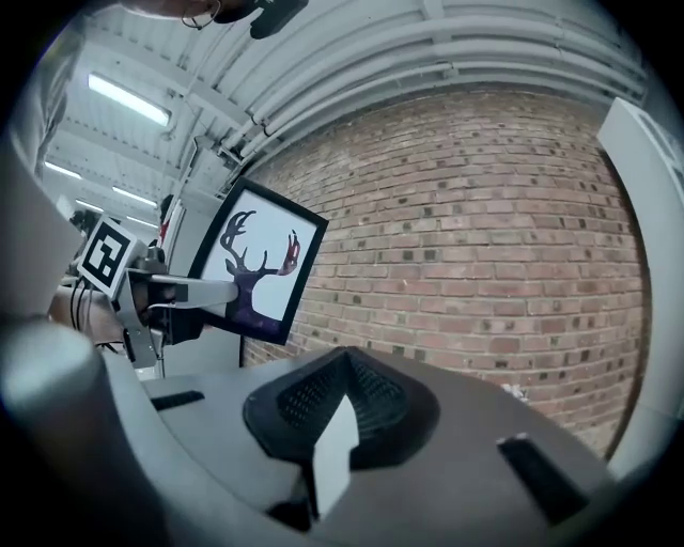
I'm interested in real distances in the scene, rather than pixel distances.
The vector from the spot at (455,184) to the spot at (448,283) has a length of 40.5cm.
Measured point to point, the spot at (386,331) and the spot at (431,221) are 45.0cm apart.
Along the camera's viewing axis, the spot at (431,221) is 56.2cm out.
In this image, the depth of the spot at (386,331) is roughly 56.4cm.
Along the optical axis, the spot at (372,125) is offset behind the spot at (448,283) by 34.9cm.
